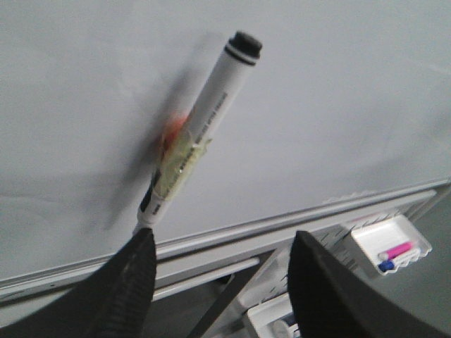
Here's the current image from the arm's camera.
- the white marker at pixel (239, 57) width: 0.014 meters
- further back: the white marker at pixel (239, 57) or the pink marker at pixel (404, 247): The pink marker
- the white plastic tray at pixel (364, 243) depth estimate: 0.618 meters
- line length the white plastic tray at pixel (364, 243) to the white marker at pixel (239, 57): 0.568 meters
